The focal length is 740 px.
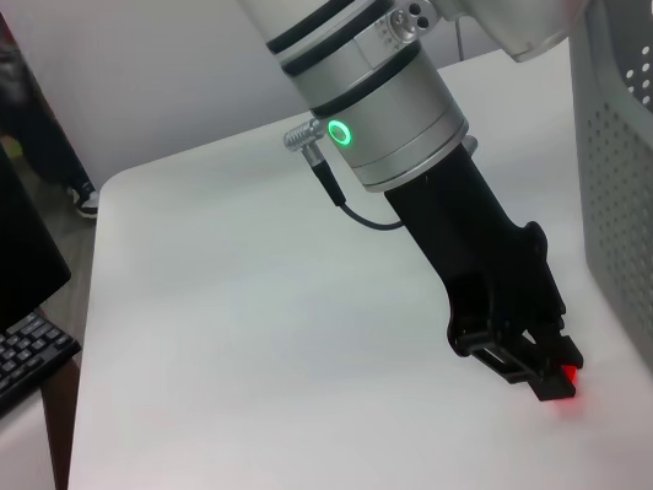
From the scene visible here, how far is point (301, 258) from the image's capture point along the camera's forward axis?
53.0 centimetres

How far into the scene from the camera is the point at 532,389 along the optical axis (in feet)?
1.309

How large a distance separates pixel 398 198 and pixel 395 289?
166 millimetres

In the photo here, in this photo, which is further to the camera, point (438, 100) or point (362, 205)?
point (362, 205)

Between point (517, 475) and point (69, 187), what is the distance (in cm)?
199.0

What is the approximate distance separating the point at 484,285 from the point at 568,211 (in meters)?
0.189

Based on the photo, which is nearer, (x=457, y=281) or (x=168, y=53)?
(x=457, y=281)

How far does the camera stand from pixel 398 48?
0.293 m

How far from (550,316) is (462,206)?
7.7cm

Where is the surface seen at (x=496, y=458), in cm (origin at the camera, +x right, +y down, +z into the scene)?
(8.4, 10.6, 37.4)

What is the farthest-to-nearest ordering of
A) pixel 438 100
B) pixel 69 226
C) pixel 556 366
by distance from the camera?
pixel 69 226 → pixel 556 366 → pixel 438 100

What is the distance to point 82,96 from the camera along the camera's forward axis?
0.692 meters

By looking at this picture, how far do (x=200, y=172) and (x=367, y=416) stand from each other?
32.2cm

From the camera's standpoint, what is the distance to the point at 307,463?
0.398 m

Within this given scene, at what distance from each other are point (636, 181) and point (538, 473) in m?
0.145

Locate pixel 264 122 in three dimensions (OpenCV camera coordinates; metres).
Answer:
(-0.061, -0.120, 0.724)

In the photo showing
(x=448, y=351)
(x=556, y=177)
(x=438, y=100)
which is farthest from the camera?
(x=556, y=177)

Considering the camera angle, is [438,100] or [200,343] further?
[200,343]

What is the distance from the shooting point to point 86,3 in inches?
25.21

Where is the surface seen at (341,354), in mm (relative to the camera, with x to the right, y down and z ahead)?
(9, 66, 451)

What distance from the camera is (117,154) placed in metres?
0.730

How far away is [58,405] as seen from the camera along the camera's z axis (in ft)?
2.527

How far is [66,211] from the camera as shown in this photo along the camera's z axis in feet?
6.715
